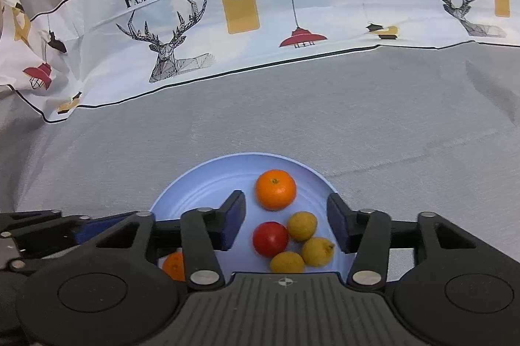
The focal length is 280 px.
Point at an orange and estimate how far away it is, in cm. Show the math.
Location: (275, 188)
Opposite edges: (264, 172), (286, 206)
Span in the image = sqrt((286 - 264)**2 + (206 - 172)**2) = 40 px
True span ~ 3.8 cm
Depth = focal length * true span / span in the image = 280 * 3.8 / 40 = 26.6 cm
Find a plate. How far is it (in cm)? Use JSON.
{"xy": [206, 184], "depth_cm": 28.1}
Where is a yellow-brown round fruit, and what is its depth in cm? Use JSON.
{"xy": [285, 262], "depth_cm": 20.6}
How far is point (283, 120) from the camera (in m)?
0.345
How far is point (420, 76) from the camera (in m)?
0.368
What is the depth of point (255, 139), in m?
0.331
